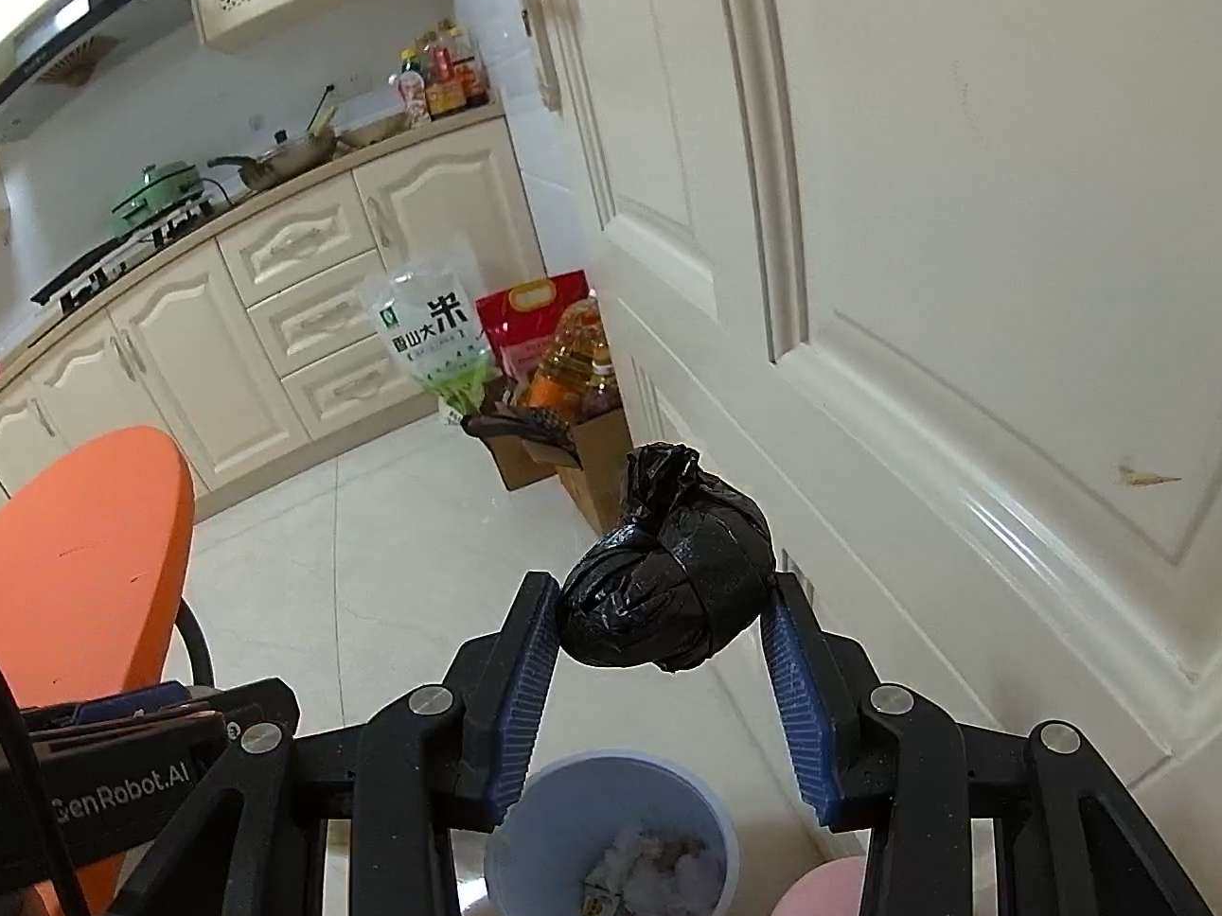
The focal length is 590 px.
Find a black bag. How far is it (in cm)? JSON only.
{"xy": [667, 582], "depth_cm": 10.6}
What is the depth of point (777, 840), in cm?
64.4
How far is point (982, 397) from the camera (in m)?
0.178
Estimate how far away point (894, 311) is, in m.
0.207
